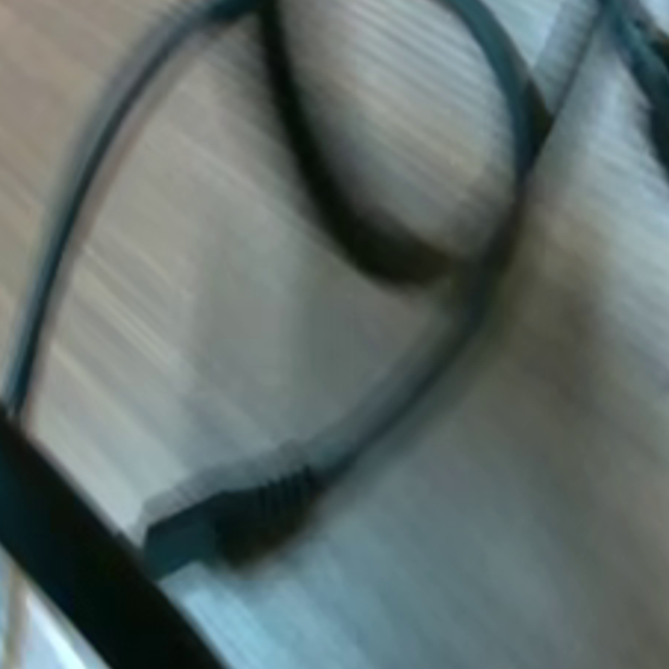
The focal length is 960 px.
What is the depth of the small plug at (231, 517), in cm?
22.4
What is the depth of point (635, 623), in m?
0.165
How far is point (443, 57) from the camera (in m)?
0.208
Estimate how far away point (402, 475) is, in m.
0.195
